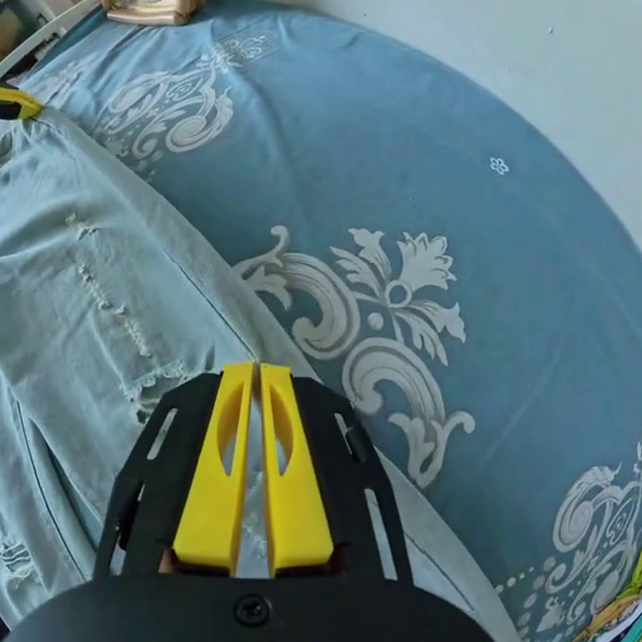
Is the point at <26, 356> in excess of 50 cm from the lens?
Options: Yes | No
No
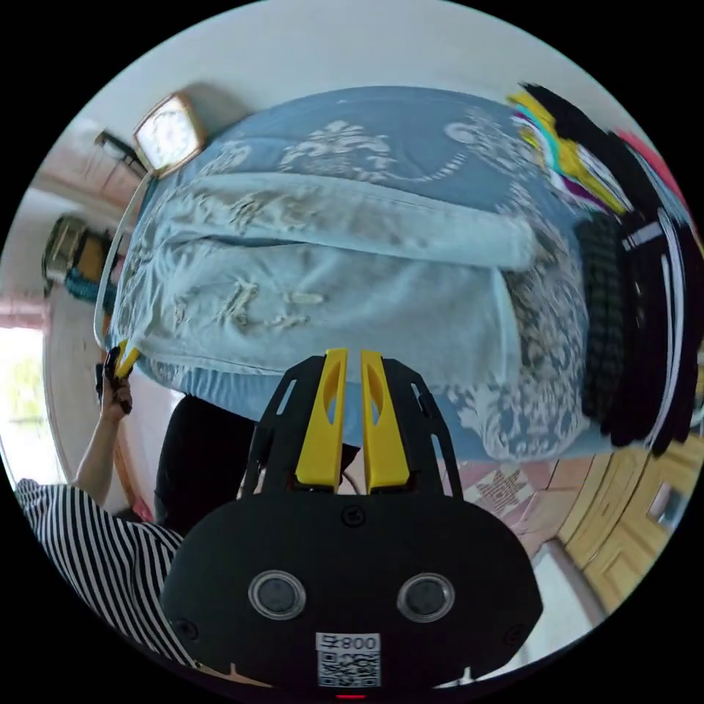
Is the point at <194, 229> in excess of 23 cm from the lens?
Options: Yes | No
Yes
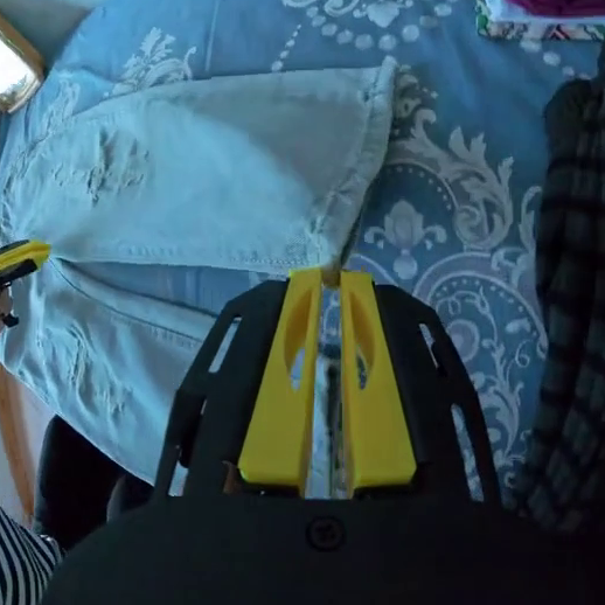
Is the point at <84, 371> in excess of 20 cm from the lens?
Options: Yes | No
Yes
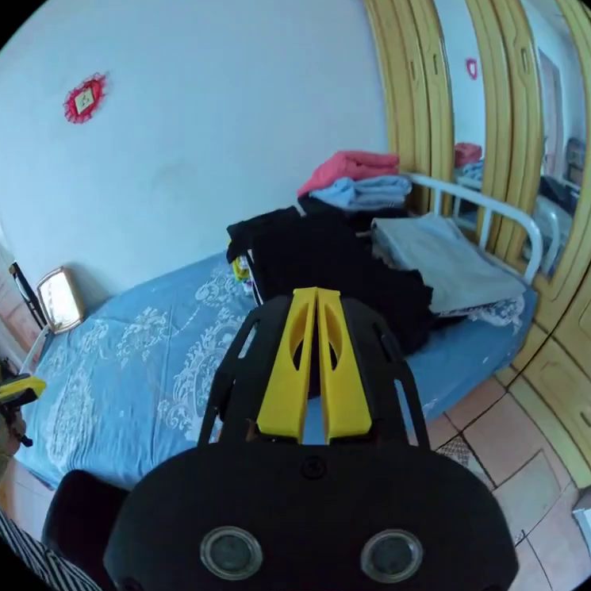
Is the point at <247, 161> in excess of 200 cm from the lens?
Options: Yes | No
No
